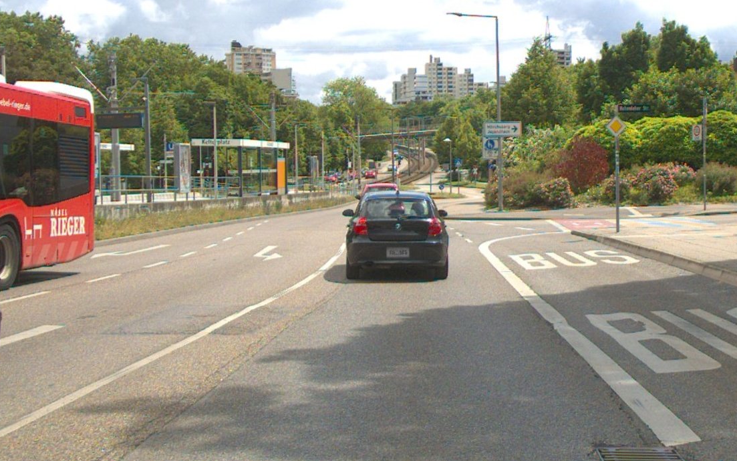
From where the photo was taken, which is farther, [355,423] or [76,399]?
[76,399]

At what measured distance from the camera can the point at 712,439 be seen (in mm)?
6663

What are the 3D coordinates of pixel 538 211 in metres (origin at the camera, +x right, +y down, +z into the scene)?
(6.79, -0.73, 42.76)

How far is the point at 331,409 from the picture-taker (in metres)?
7.59

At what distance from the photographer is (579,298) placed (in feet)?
47.4

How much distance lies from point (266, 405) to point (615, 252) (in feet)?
50.2

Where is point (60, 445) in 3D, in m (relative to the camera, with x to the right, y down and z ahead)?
(-1.84, 1.23, 6.70)

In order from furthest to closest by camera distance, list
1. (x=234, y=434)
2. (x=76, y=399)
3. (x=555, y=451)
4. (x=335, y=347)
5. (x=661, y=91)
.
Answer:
(x=661, y=91) → (x=335, y=347) → (x=76, y=399) → (x=234, y=434) → (x=555, y=451)

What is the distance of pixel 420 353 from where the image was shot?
10.0m

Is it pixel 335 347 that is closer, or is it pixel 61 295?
pixel 335 347

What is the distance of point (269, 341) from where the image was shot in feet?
35.5

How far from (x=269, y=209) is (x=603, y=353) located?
37002 mm

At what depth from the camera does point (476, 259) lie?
22.0 metres

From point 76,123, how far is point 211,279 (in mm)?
3315

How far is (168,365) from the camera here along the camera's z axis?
941cm

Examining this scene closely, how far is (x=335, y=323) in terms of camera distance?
39.7 feet

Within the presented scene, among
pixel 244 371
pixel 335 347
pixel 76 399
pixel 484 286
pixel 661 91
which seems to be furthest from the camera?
pixel 661 91

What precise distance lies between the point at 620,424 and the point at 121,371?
424 cm

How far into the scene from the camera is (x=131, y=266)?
20.1m

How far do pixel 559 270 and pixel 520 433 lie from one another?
40.3ft

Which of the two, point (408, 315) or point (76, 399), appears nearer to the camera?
point (76, 399)

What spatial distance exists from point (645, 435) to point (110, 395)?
3905 millimetres

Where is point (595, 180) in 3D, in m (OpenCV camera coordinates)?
(10.19, -2.14, 47.80)
